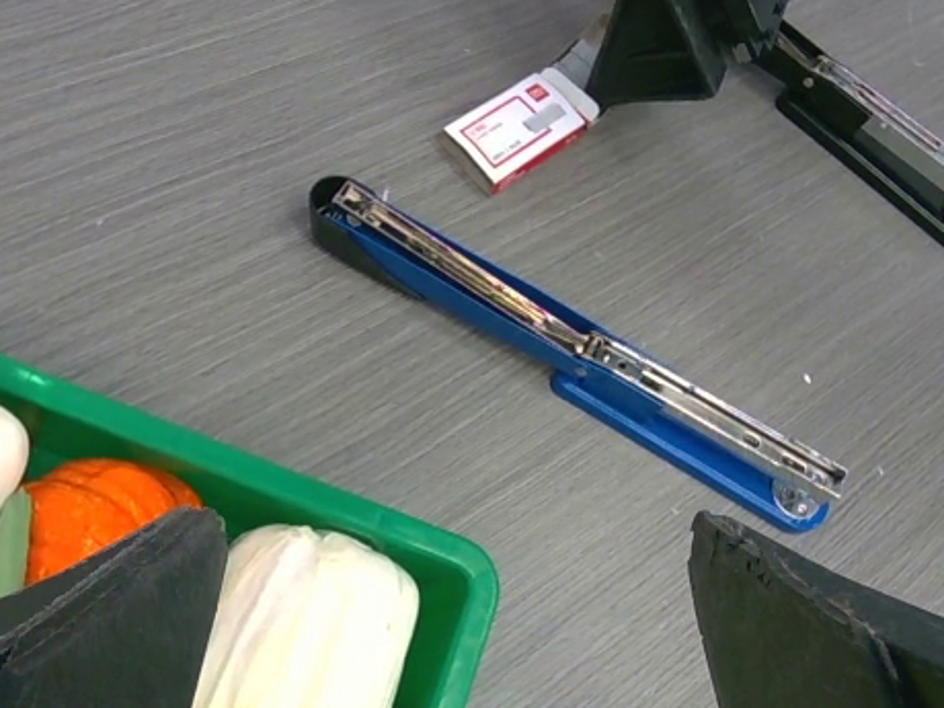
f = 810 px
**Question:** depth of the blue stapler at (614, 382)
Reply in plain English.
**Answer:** It's roughly 370 millimeters from the lens.

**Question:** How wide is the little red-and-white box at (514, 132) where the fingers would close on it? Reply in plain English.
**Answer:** Approximately 41 millimeters.

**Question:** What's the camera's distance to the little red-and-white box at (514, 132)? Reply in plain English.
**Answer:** That's 408 millimeters.

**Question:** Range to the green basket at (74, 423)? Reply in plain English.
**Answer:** Somewhere near 267 millimeters.

